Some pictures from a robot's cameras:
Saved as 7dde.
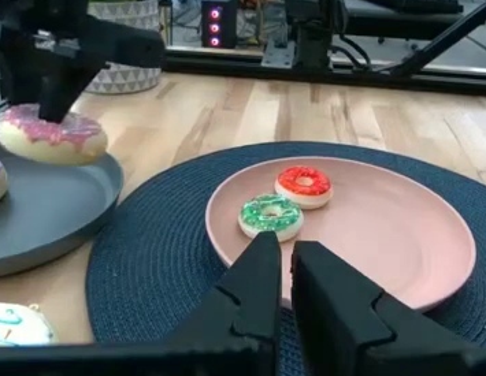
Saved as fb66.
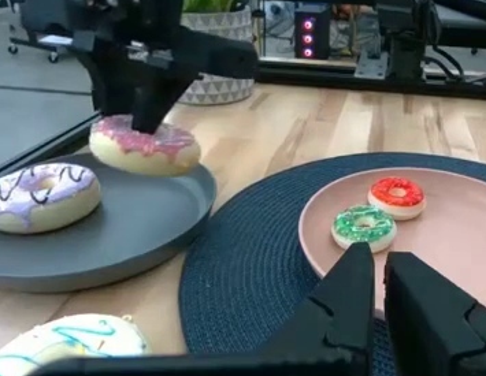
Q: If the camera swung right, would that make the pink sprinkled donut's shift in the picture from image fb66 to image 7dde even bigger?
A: yes
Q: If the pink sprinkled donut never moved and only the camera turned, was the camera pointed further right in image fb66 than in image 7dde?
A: no
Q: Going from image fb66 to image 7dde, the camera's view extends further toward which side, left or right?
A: right
